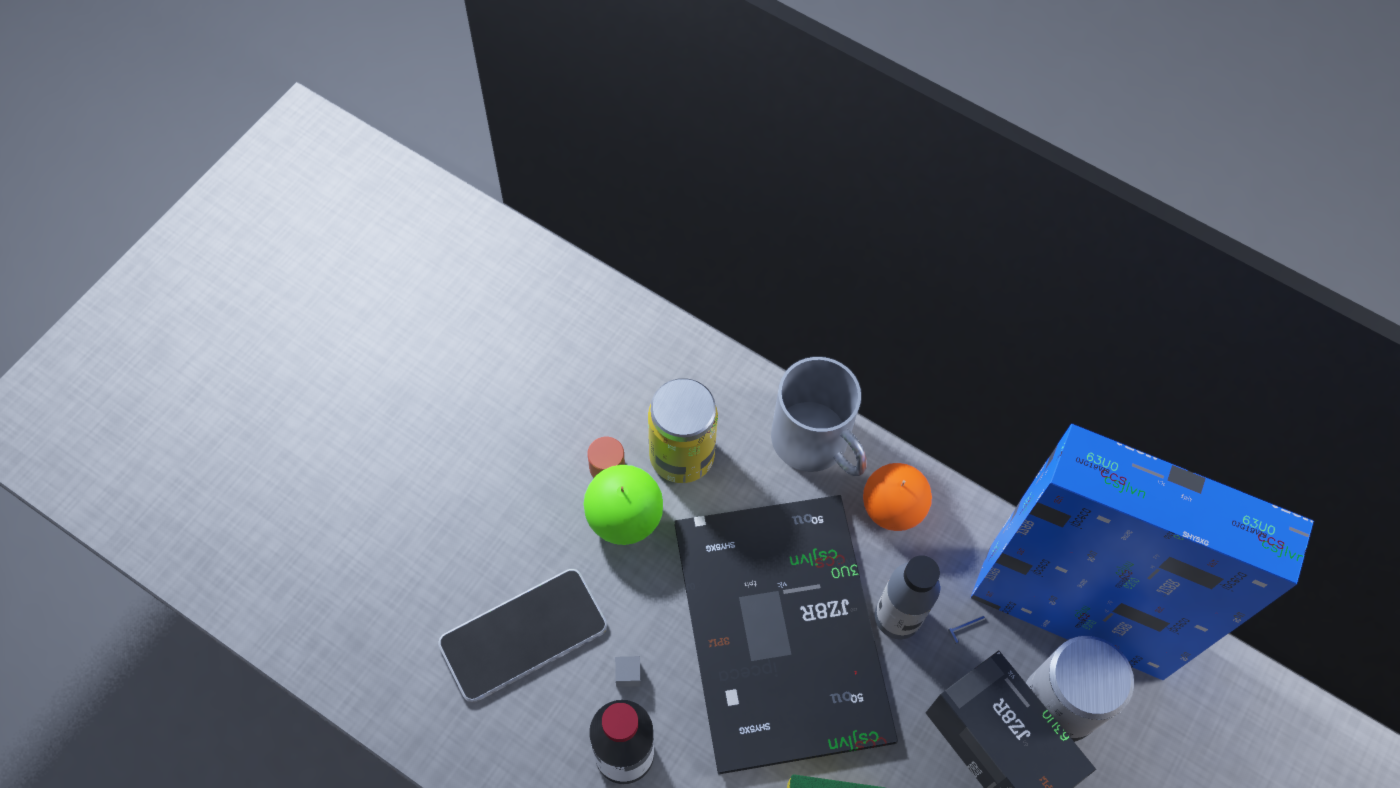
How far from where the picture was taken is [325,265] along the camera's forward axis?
146.9cm

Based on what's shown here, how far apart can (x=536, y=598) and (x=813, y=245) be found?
0.700 metres

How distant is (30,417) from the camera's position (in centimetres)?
138.3

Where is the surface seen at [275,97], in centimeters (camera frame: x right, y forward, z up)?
(-73.5, 234.2, 51.3)

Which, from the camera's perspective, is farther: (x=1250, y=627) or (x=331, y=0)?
(x=331, y=0)

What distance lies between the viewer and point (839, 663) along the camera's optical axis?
1.281 m

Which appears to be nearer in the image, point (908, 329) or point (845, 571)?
point (845, 571)

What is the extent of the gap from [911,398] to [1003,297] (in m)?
0.362

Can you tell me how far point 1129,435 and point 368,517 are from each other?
950mm

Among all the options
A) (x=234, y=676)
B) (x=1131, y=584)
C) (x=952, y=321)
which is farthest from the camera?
(x=234, y=676)

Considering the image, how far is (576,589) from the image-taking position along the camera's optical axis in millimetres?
1310

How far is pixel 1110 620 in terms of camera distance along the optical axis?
4.020ft

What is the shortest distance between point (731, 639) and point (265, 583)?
456 mm

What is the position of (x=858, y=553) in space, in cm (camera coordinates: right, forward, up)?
(15.7, 134.2, -15.8)

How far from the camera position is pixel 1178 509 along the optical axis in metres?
1.043

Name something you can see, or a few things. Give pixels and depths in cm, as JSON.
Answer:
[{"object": "can", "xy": [1084, 684], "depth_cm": 117.9}, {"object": "box", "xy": [1139, 554], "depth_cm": 108.9}]

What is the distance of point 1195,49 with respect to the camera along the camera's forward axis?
2.436m

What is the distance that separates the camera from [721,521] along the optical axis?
134.0 centimetres
